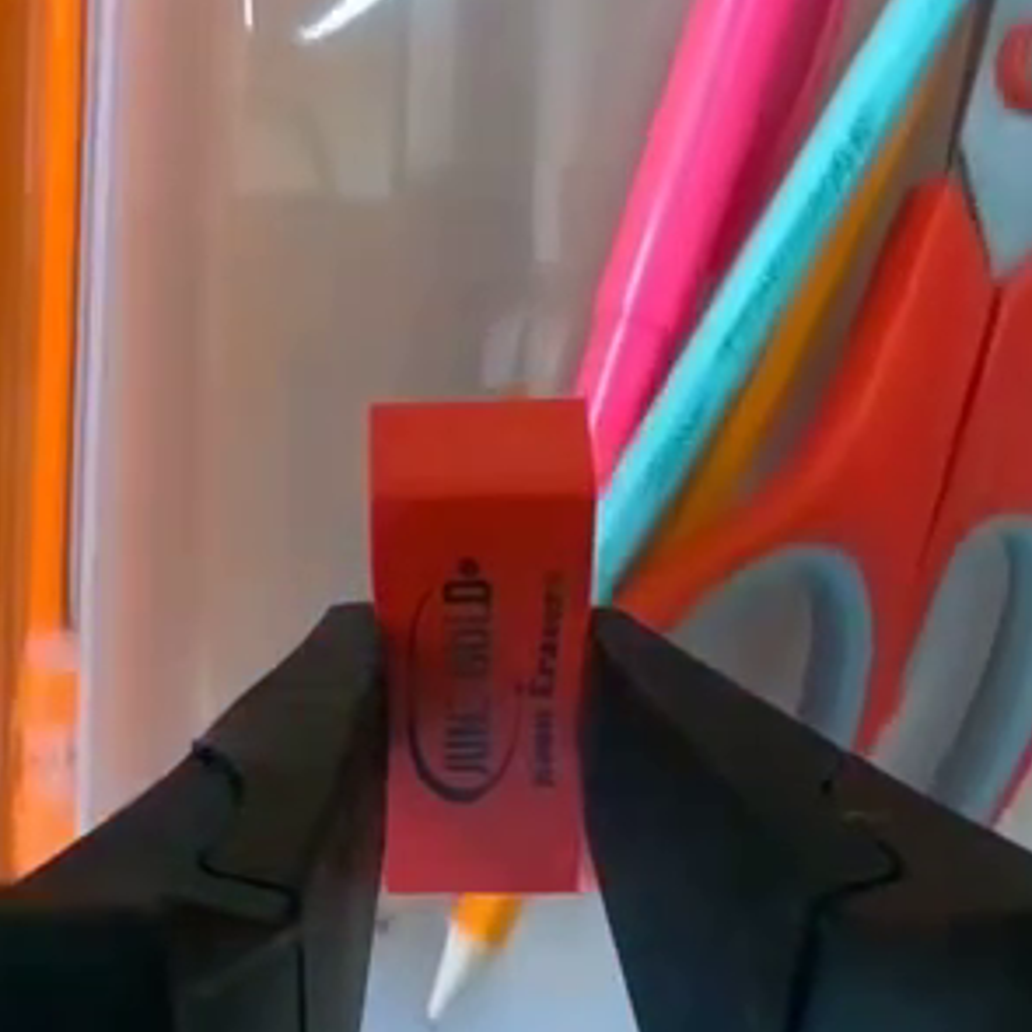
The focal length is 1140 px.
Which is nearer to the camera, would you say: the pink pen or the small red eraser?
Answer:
The small red eraser
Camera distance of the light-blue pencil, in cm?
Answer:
About 12.7 cm
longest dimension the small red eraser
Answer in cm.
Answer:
About 4.7 cm
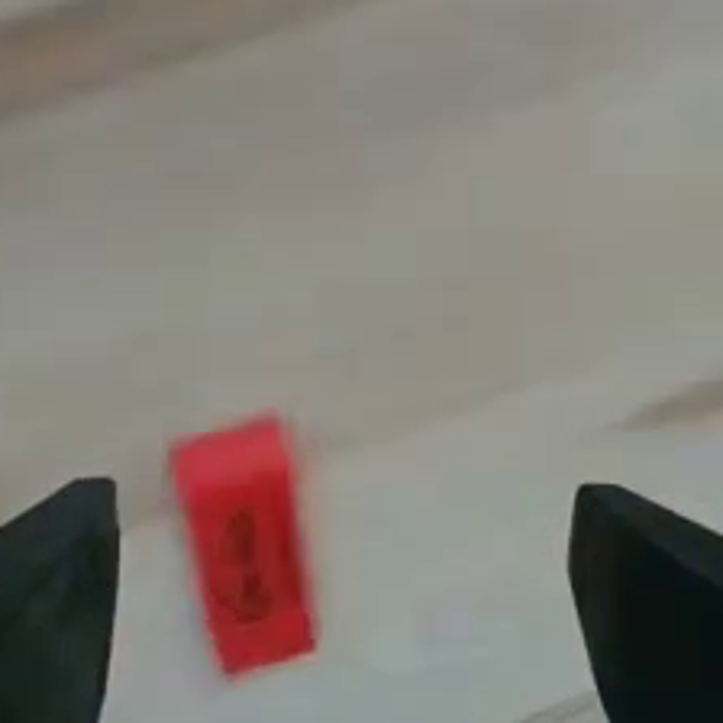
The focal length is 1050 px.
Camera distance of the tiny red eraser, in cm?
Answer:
About 19.2 cm
